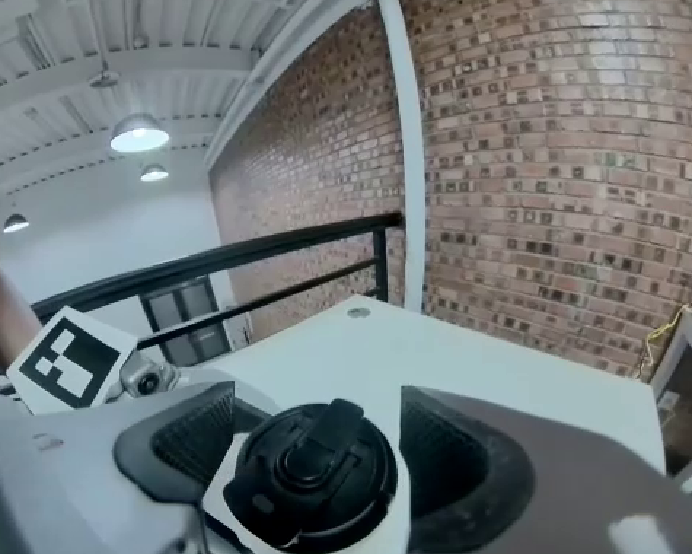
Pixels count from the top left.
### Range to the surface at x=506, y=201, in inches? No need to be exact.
34 in or so.

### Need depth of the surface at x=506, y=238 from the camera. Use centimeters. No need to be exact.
I'd estimate 90 cm.

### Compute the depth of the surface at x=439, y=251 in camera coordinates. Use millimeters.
About 1171 mm from the camera.

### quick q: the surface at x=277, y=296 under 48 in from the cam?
Yes.

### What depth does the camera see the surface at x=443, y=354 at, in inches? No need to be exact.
Close to 17 in.

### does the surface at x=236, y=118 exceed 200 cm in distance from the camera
Yes.

